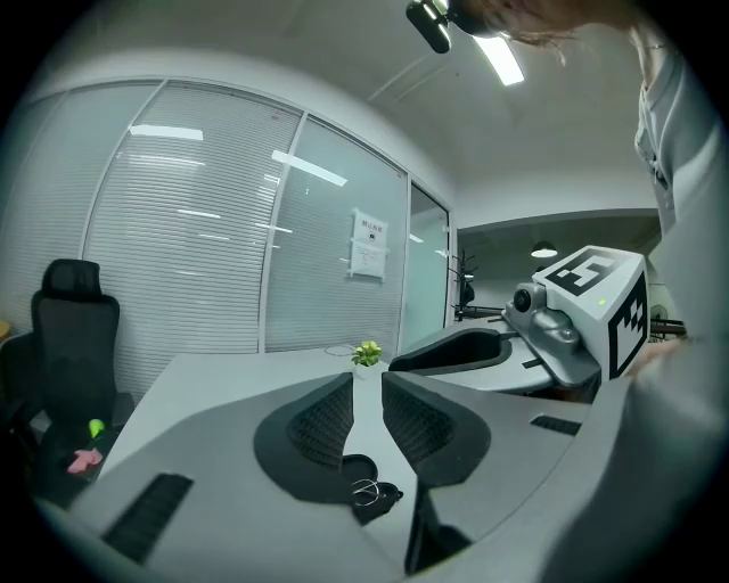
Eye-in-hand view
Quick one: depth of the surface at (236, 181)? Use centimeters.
~68.0 centimeters
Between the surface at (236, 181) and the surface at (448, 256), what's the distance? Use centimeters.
~222.7 centimeters
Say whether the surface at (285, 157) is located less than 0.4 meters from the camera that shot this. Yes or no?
no
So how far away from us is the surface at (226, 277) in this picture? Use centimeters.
~70.2 centimeters
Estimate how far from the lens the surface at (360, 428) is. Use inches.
~14.7 inches
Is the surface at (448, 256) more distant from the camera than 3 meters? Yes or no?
no
